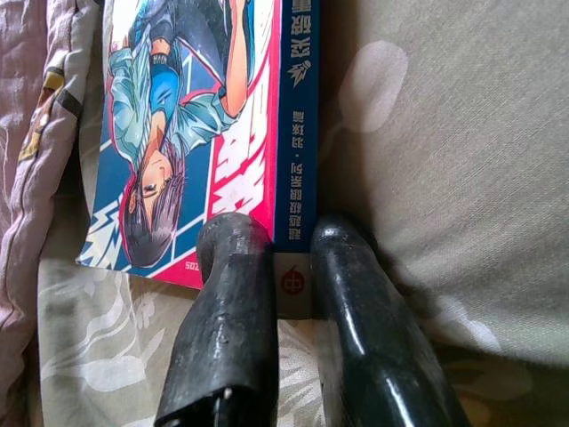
From this vantage point, how far off is the surface at (539, 25)? (Unit: centimetres) A rough figure will do. Return JSON. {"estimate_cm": 6}
From this vantage point, how far off is the surface at (41, 67)? (Unit: centimetres) A rough figure will do. Return JSON. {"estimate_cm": 28}
From this vantage point, how far off is the surface at (188, 266)? (Unit: centimetres) A rough figure will do. Return JSON. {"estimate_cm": 13}
From this vantage point, how far off is the surface at (468, 147)? (Unit: centimetres) A rough figure will do. Return JSON. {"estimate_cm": 7}
From this vantage point, how far off is the surface at (74, 327)? (Unit: centimetres) A rough figure will do. Return JSON. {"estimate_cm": 23}
From this vantage point, how far off is the surface at (317, 172)? (Unit: centimetres) A rough figure will do. Return JSON. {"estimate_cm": 10}
Could you estimate how far the surface at (500, 374) is from the camera? (Unit: centimetres) A rough figure will do. Return JSON. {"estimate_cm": 7}
Taking depth into account, what's the distance between the surface at (500, 374) and the surface at (74, 327)? (Unit: centimetres) A rough figure will do. Return JSON. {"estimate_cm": 24}
